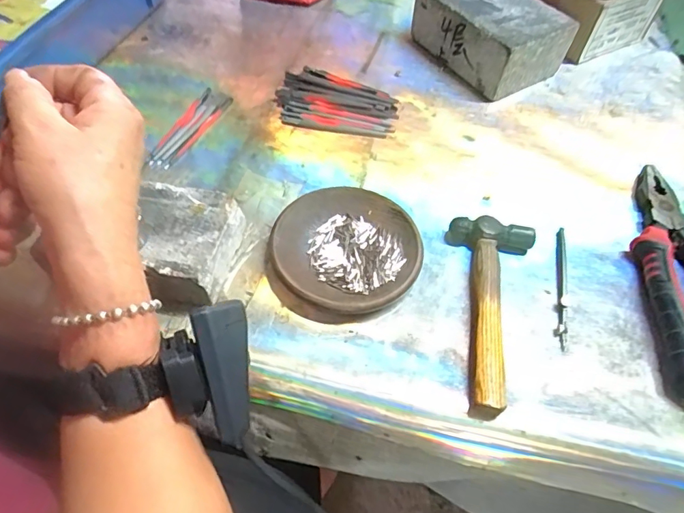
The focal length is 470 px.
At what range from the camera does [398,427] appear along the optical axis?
1.041 feet

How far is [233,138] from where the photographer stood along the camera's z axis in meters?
0.459

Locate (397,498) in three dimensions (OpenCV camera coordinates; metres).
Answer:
(0.088, 0.383, 0.748)

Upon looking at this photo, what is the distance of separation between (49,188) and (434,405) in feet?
0.838

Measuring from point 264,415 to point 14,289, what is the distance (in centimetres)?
21.1

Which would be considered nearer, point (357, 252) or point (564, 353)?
point (564, 353)

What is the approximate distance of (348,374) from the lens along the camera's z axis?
12.63 inches

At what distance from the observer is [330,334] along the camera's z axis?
1.098 feet

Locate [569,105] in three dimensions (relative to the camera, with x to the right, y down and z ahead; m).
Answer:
(0.239, -0.159, 0.497)

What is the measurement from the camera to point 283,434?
33.6cm

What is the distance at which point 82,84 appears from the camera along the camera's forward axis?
0.271 metres

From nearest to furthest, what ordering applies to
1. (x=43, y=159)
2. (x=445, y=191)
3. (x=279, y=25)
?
(x=43, y=159), (x=445, y=191), (x=279, y=25)

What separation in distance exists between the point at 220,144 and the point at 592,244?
1.121 feet

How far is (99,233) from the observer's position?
234 millimetres

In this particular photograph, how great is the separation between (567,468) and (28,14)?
0.738 m

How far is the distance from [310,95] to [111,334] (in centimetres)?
32.4

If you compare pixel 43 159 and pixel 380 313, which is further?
pixel 380 313

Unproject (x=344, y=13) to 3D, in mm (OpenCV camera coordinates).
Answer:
(3, -314, 610)

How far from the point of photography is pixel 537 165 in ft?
1.431

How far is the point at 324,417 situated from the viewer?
1.060ft

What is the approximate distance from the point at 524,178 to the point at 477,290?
0.463ft

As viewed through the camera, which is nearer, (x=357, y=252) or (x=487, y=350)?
(x=487, y=350)

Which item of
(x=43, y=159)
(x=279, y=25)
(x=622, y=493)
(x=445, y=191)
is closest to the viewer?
(x=43, y=159)
